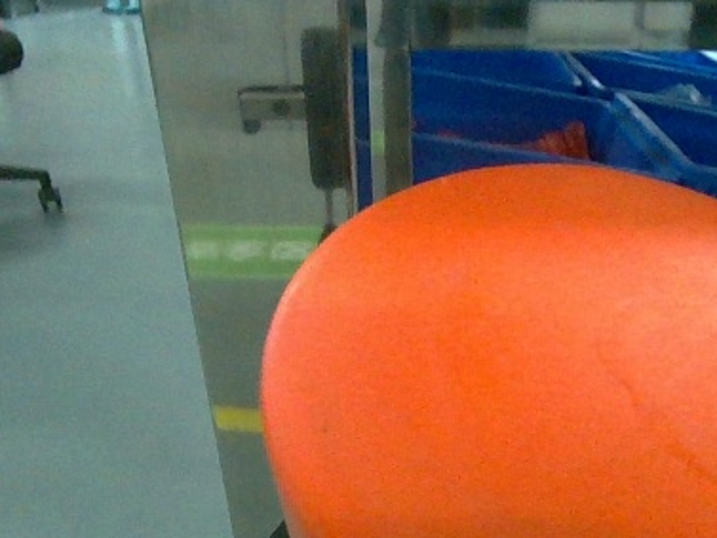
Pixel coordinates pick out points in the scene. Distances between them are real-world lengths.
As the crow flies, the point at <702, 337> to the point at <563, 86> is 131.1 cm.
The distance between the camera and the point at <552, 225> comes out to 7.4 cm.
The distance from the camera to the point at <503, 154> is 81.5 cm.
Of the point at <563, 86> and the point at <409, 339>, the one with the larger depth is the point at <563, 86>.
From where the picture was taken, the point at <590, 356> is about 6.3 cm away.
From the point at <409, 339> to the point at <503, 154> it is 77.5 cm.
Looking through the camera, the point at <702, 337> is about 6.3 cm away.
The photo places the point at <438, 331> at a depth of 6.6 cm.
